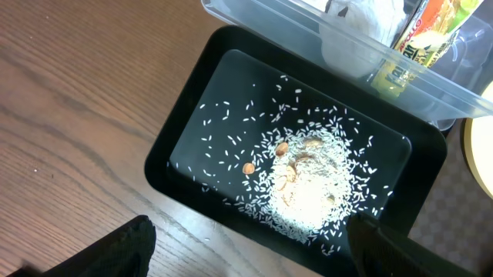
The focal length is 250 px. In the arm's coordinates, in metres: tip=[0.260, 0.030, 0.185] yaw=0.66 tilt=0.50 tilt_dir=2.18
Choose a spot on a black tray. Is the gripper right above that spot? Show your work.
Black tray: pixel (242, 61)
Spot straight below the gripper: (242, 175)
Offset right in the picture ≈ -0.001 m
Offset up in the picture ≈ 0.132 m
Picture right, in the arm's axes = (cos(yaw), sin(yaw)) = (cos(0.66), sin(0.66)) = (0.790, 0.613)
Picture up, in the arm's axes = (-sin(yaw), cos(yaw)) = (-0.613, 0.790)
Move = offset right * picture right + offset up * picture up = -0.001 * (0.790, 0.613) + 0.132 * (-0.613, 0.790) = (-0.082, 0.104) m
Target = tip + move = (0.260, 0.030) + (-0.082, 0.104) = (0.178, 0.134) m
Distance to move = sqrt((-0.082)^2 + 0.104^2) = 0.132 m
Lined up (within 0.02 m)? 0.132 >= 0.02, so no
